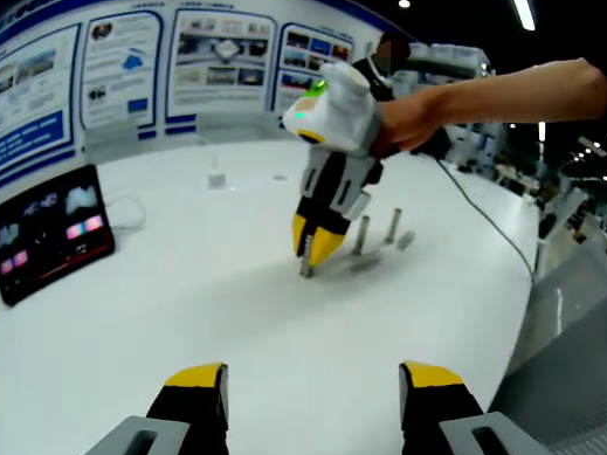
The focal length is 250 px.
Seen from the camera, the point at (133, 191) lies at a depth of 19.4 in.
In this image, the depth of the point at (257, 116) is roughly 44.4 in.
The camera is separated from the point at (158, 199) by 17.9 in.
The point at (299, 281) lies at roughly 11.2 in from the camera.
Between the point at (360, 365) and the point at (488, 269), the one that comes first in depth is the point at (360, 365).
